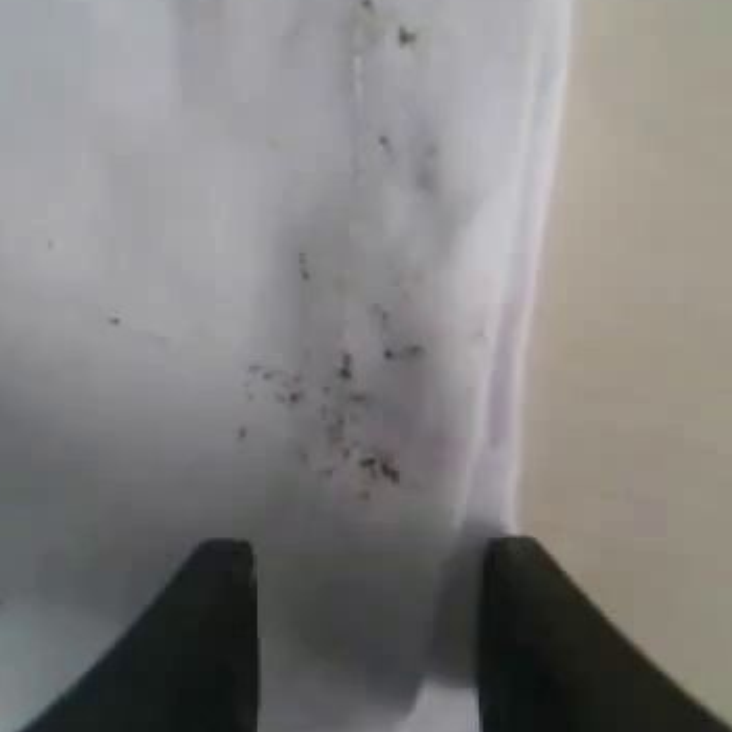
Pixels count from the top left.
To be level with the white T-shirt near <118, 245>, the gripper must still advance 3 cm.
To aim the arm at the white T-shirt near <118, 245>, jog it 3 cm left and 4 cm up.
